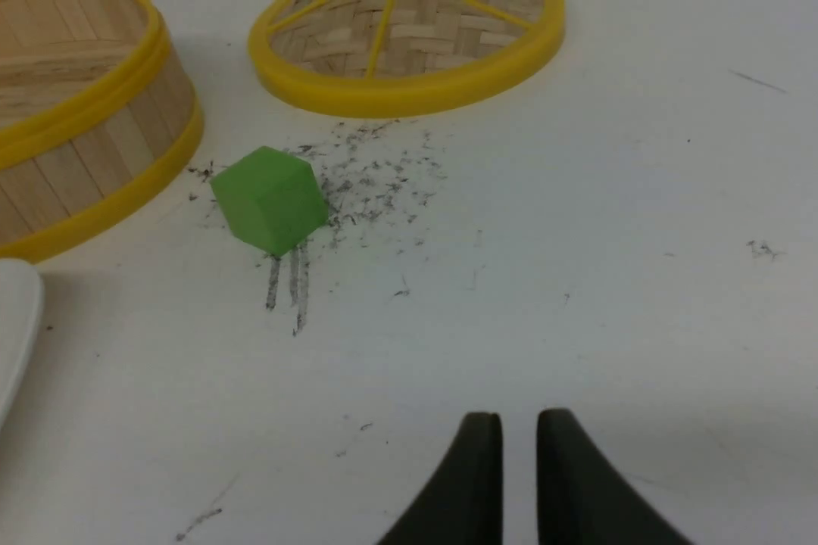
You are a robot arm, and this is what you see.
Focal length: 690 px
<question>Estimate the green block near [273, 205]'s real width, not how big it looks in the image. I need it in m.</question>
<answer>0.050</answer>
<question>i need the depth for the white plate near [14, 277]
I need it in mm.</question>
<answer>297</answer>
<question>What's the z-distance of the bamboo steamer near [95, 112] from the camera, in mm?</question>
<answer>329</answer>
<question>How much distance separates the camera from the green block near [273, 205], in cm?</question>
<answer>31.1</answer>
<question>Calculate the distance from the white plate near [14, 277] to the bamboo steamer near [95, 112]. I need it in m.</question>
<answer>0.087</answer>
